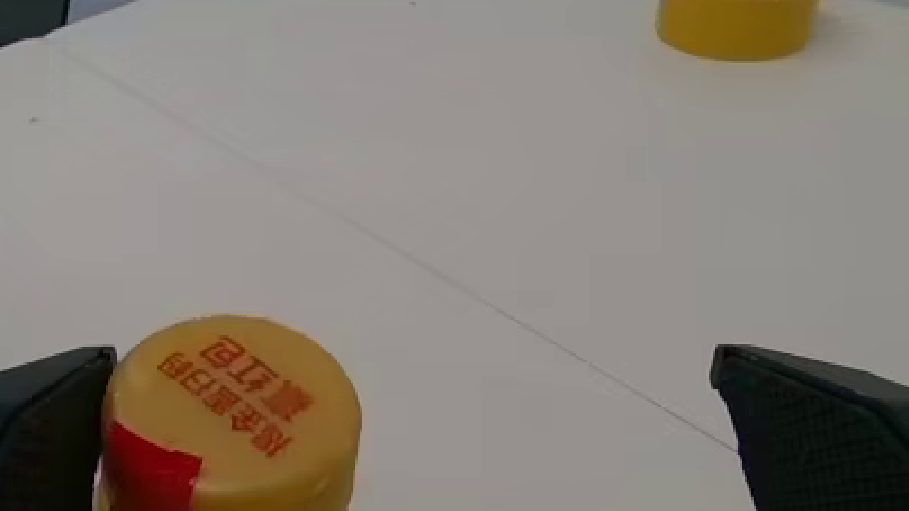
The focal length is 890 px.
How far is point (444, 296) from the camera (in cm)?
38.2
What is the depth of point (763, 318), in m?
0.350
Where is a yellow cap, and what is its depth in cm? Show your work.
Position in the image: (230, 415)
Edge pixels: (105, 461), (352, 479)
Apparent size = sqrt((352 - 105)**2 + (479 - 461)**2) = 248 px
Physical size ~ 2.5 cm
Distance = focal length * physical size / apparent size = 890 * 2.5 / 248 = 9.0 cm
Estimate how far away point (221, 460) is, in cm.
8.7
